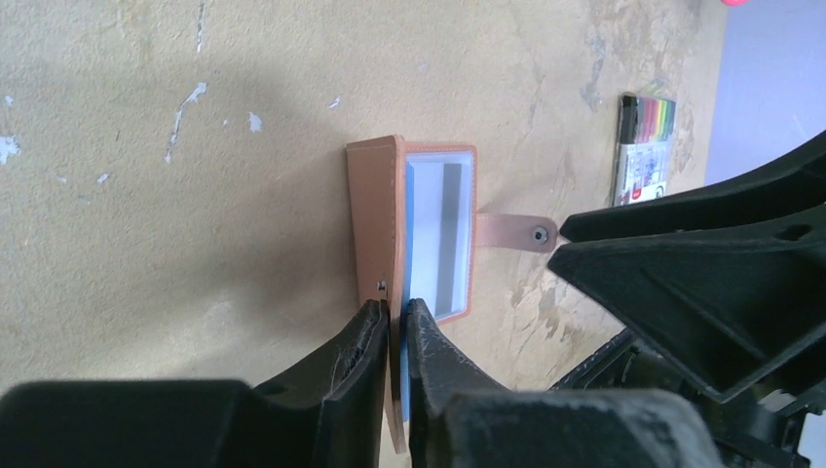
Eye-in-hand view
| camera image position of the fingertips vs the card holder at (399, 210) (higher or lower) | lower |
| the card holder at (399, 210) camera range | 13.3 cm |
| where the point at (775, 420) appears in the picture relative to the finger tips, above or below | below |
